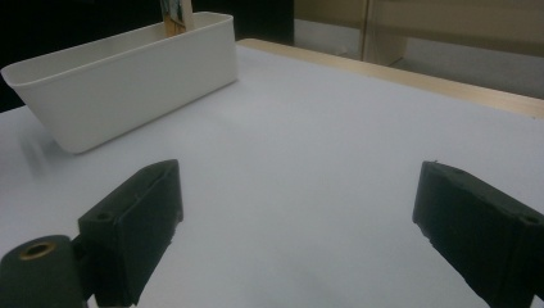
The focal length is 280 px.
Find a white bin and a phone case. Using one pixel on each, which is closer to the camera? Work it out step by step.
White bin: at (128, 71), depth ~ 32.5 cm
Phone case: at (176, 16), depth ~ 39.4 cm
Compare the depths: 32.5 < 39.4
Answer: white bin
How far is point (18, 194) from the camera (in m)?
0.285
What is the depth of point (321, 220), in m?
0.227
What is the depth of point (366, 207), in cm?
23.3
